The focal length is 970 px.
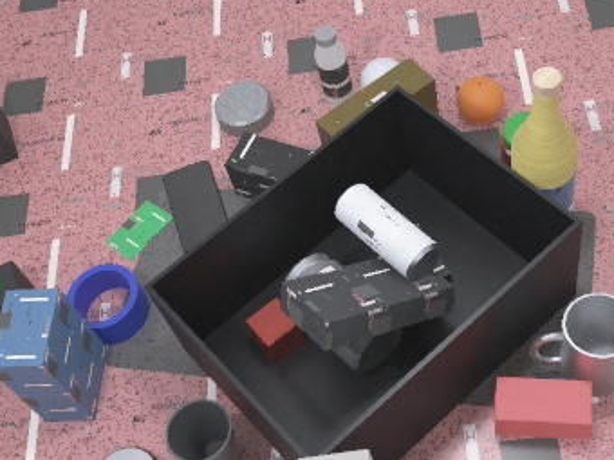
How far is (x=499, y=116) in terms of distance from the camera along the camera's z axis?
4.514 feet

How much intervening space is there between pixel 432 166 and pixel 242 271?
286mm

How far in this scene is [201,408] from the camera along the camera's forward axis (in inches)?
44.26

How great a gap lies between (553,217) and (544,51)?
16.41 inches

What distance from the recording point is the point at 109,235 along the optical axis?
1385mm

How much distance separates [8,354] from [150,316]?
9.05 inches

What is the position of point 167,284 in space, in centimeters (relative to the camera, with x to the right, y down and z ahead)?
(-16.2, 6.3, 113.7)

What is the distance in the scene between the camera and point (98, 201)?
1.422 meters

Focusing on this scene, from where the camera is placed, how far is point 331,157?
1.205m

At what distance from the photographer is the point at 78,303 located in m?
1.292

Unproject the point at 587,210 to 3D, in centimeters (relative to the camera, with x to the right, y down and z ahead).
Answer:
(36.9, -2.6, 126.6)

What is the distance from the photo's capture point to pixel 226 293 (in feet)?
4.039

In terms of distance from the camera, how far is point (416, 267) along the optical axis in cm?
110.2

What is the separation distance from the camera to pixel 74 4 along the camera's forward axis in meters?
1.663

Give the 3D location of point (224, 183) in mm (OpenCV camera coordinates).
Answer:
(-117, -67, 1399)
